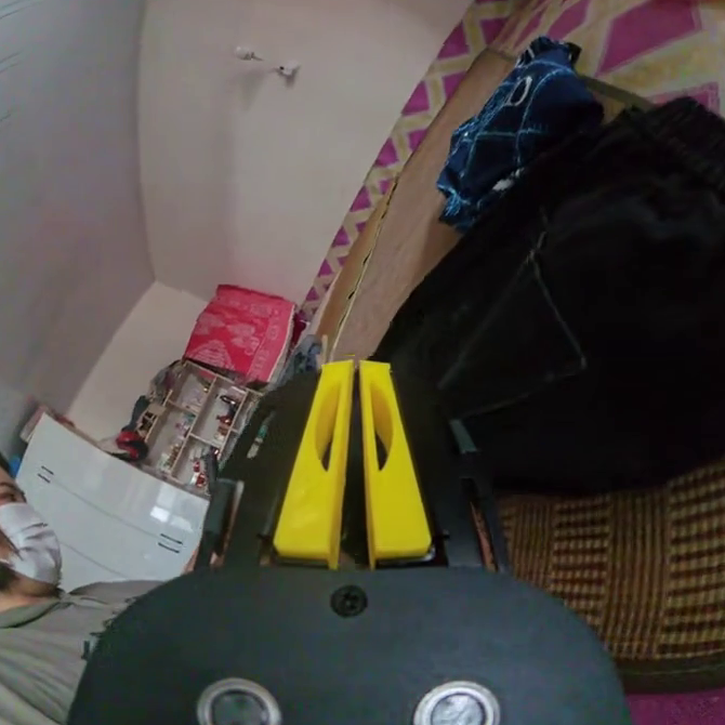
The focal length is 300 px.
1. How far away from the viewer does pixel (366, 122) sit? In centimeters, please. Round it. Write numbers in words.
One hundred forty-eight centimetres.
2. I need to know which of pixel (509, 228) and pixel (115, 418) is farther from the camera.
Pixel (115, 418).
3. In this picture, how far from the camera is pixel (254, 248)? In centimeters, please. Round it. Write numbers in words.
Two hundred fifty-two centimetres.
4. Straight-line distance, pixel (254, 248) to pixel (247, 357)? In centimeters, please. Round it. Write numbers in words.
One hundred one centimetres.
